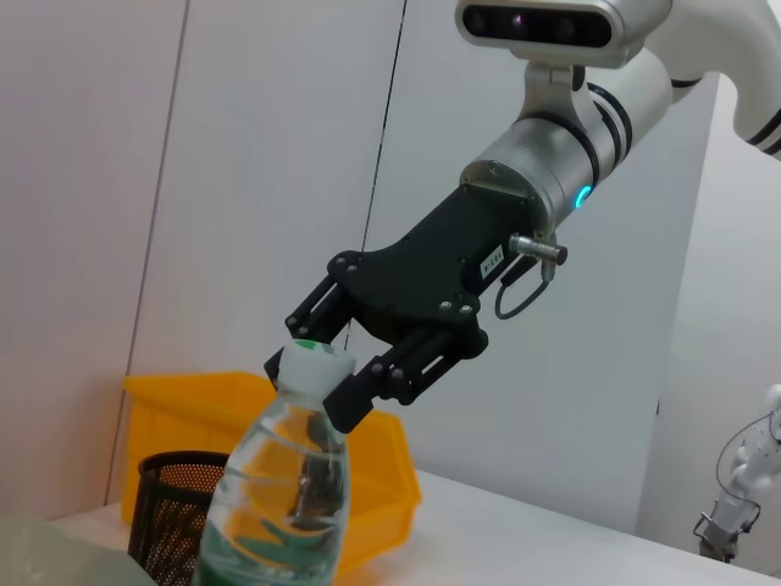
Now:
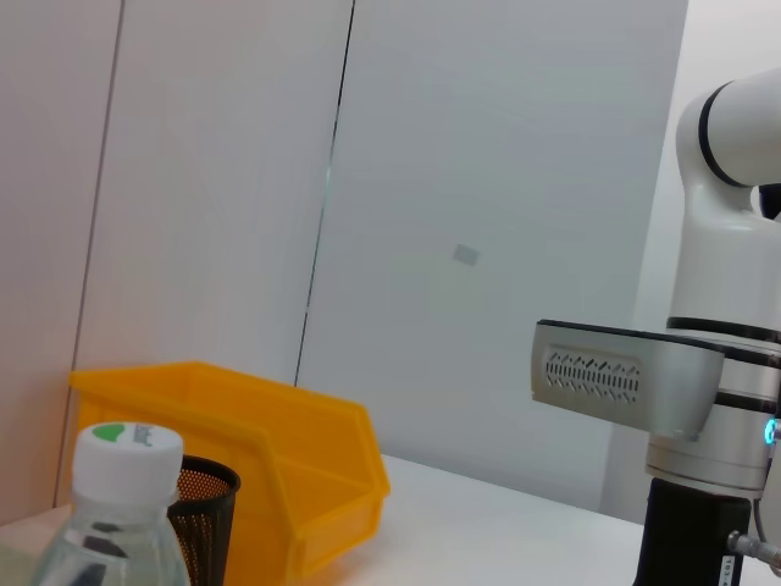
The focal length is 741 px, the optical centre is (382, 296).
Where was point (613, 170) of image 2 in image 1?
[651, 195]
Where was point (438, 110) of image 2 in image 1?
[479, 135]
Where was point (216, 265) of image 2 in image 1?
[262, 281]
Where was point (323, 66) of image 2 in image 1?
[369, 93]
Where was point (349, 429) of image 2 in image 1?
[383, 439]
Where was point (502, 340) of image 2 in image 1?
[538, 360]
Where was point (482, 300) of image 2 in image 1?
[519, 321]
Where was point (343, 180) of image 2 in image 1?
[386, 202]
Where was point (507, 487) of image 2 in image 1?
[540, 507]
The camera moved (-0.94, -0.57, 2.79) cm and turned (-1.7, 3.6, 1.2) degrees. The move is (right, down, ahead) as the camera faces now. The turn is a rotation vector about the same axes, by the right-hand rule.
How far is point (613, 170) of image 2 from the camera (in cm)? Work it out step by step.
Match in image 1: (651, 195)
Lens distortion: small
Without the rotation = (651, 195) rotated by (1.7, -3.6, -1.2) degrees = (598, 170)
Parallax in x = 598 - 613 = -15 px
Pixels from centre = 598 - 382 = 216 px
Depth = (focal length · move right - pixels from centre · move ahead) / parallax = (741 · (-0.94) - 216 · 2.79) / (-15) = (-696.54 - 602.64) / (-15) = -1299.18 / (-15) = 86.6 cm
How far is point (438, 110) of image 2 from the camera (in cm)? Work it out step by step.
Match in image 1: (479, 135)
Lens distortion: small
Without the rotation = (479, 135) rotated by (1.7, -3.6, -1.2) degrees = (429, 111)
Parallax in x = 429 - 438 = -9 px, too small to triangulate
Depth by eye ≈ 93.0 cm
